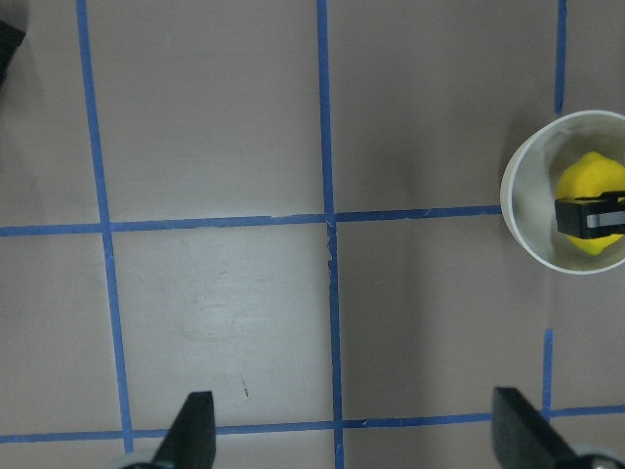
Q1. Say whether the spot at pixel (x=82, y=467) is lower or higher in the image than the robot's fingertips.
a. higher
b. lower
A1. b

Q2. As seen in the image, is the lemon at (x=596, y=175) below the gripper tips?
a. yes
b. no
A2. b

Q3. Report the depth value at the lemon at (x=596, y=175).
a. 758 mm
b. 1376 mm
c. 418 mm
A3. c

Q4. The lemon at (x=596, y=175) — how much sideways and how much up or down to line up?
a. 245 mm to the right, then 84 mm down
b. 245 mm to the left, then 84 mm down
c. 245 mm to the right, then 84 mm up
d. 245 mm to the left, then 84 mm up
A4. c

